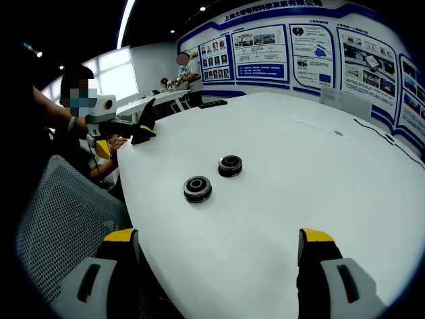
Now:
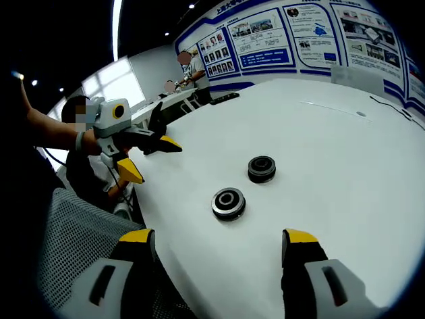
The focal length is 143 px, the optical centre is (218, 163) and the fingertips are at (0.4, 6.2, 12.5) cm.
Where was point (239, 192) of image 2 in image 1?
[207, 180]
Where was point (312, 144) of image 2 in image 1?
[280, 151]
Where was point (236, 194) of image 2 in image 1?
[204, 181]
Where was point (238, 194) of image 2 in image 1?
[206, 181]
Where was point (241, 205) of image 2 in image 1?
[207, 189]
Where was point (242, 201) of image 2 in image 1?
[208, 186]
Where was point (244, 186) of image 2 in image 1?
[212, 176]
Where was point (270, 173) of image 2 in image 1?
[237, 169]
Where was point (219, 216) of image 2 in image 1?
[188, 197]
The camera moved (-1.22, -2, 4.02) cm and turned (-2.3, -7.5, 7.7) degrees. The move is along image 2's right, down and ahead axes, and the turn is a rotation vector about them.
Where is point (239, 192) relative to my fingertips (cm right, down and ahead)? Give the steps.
Match in image 1: (207, 180)
Lens distortion: small
Corrected for the turn = (207, 180) rotated by (2.3, 7.5, -7.7) degrees = (228, 174)
Parallax in y = 174 - 192 = -18 px
Pixels from centre = 174 - 163 = 11 px
Depth = (focal length * move down - pixels from centre * move ahead) / parallax = (143 * (-2) - 11 * 4.02) / (-18) = (-286 - 44.22) / (-18) = -330.22 / (-18) = 18.3 cm
Right of the camera = (x - centre x) * depth / focal length = (239 - 218) * 18.3 / 143 = 2.7 cm
Down from the camera = (y - centre y) * depth / focal length = (192 - 163) * 18.3 / 143 = 3.7 cm
From the fingertips = (right, down, depth) - fingertips = (2.7, 3.7, 18.3) - (0.4, 6.2, 12.5) = (2.3, -2.5, 5.8) cm
Between the fingers? no
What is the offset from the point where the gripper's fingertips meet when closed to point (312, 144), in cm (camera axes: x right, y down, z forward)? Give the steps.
Match in image 1: (280, 151)
Lens distortion: too large to triangulate
Depth by eye ~ 23.3 cm
Right of the camera ~ 18.1 cm
Down from the camera ~ -3.8 cm
From the fingertips = (right, down, depth) - fingertips = (18.1, -3.8, 23.3) - (0.4, 6.2, 12.5) = (17.7, -10.0, 10.8) cm
Between the fingers? no
